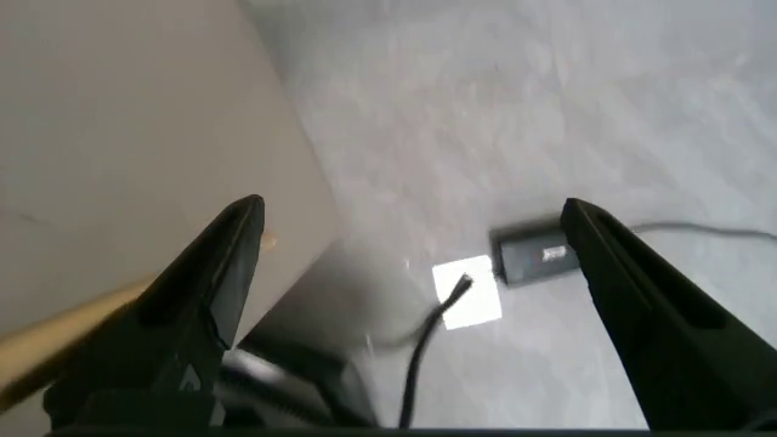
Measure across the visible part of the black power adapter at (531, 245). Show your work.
True size: about 11.7 cm
Opposite edges: (526, 223), (540, 281)
Size in the image = sqrt((540 - 526)^2 + (281 - 223)^2) = 60 px
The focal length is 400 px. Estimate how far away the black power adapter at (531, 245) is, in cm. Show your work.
Distance = focal length * true size / size in the image = 400 * 11.7 / 60 = 78.0 cm
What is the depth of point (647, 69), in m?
0.787
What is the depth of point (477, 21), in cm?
76.7
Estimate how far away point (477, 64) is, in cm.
77.6
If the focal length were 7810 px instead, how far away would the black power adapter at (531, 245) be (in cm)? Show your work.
Distance = focal length * true size / size in the image = 7810 * 11.7 / 60 = 1523.0 cm
